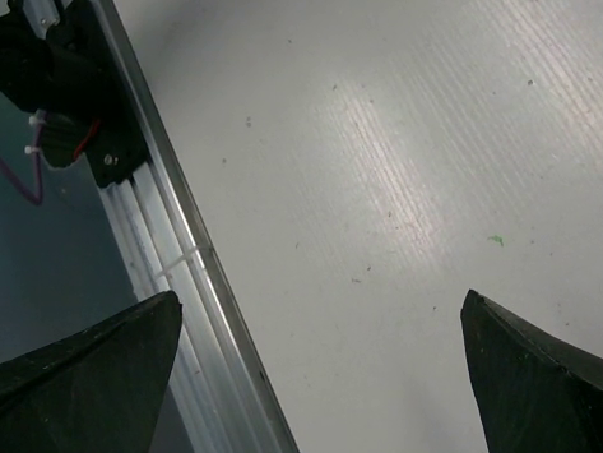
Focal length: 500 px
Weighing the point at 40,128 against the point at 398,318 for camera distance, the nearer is the point at 398,318.
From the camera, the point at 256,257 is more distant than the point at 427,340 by 3 inches.
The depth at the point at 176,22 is 19 inches.
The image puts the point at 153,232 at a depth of 19 inches.
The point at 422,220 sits 14 inches from the camera.
